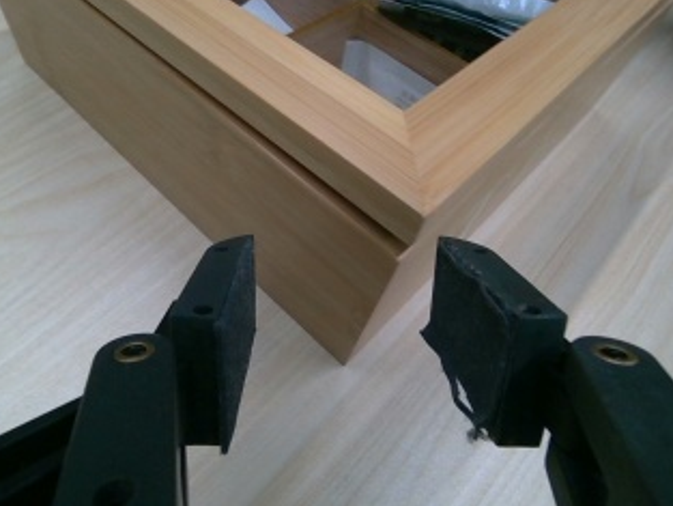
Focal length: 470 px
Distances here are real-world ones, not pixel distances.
Can you estimate how far the spot at pixel x=484, y=192 is from the spot at pixel x=302, y=472? Roughly is fine.
Answer:
It comes to 11 cm.
Give me the depth of the spot at pixel x=521, y=89. Roughly is fine.
Answer:
Roughly 13 cm.
camera distance: the spot at pixel x=194, y=390 less than the spot at pixel x=302, y=472? Reply YES or NO.
Answer:
YES.
